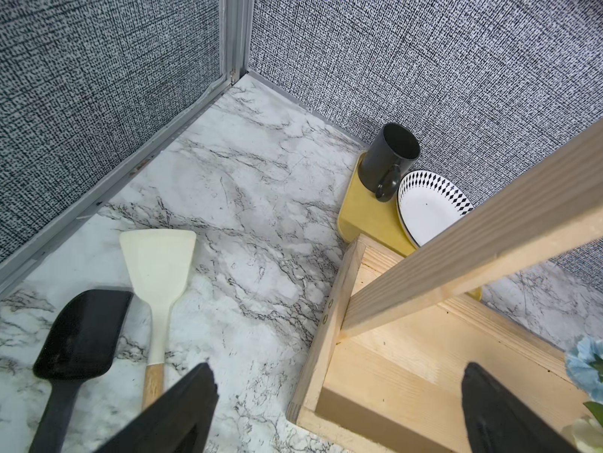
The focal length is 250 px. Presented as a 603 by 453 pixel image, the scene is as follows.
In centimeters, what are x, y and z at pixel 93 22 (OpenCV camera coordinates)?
(-22.6, -21.1, 31.6)

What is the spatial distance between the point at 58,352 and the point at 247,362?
0.546ft

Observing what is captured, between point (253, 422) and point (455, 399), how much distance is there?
0.924ft

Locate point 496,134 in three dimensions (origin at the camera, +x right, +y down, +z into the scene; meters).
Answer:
(0.384, -0.170, 0.451)

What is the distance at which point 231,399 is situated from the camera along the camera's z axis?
11.04 inches

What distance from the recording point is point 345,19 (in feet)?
1.466

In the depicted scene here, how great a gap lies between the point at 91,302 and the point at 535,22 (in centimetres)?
65.9

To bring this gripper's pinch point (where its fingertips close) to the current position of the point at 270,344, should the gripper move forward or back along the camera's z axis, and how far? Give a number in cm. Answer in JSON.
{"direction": "forward", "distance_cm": 22.3}

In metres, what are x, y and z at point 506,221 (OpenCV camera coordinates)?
(0.112, -0.003, 0.124)

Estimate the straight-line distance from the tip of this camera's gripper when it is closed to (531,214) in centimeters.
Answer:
11.8

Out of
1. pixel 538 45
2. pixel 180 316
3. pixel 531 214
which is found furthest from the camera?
pixel 538 45

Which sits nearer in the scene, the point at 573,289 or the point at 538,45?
the point at 538,45

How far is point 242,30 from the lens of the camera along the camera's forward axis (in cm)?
51.2

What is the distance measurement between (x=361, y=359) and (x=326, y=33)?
52.6cm

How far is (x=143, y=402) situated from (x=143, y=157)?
0.338 m

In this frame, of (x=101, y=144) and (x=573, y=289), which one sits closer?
(x=101, y=144)

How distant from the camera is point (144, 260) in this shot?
0.989 feet

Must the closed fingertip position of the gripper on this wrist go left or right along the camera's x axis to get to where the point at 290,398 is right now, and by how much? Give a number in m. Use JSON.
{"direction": "left", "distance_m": 0.023}

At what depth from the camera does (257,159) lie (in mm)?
438

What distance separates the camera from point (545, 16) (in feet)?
1.072

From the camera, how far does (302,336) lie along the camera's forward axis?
0.330m

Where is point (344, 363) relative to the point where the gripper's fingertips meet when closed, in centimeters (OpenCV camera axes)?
(4.6, 11.4, 22.6)

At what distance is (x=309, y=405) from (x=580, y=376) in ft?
1.087

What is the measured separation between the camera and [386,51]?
45.2cm

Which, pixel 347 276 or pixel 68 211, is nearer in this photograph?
pixel 347 276

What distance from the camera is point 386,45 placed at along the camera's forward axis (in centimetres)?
44.5

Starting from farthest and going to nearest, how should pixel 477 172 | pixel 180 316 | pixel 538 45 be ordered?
pixel 477 172, pixel 538 45, pixel 180 316
